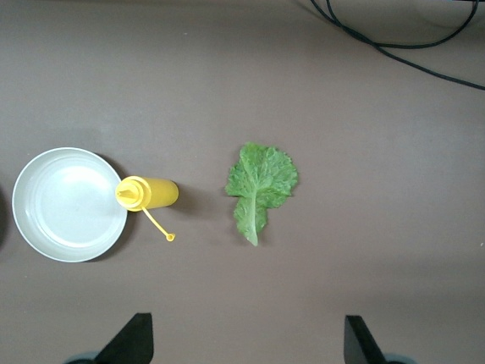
> What's the straight-line gap from fingertip to the leaf at 262,179?
1) 1015 mm 2) 413 mm 3) 263 mm 4) 647 mm
2) 413 mm
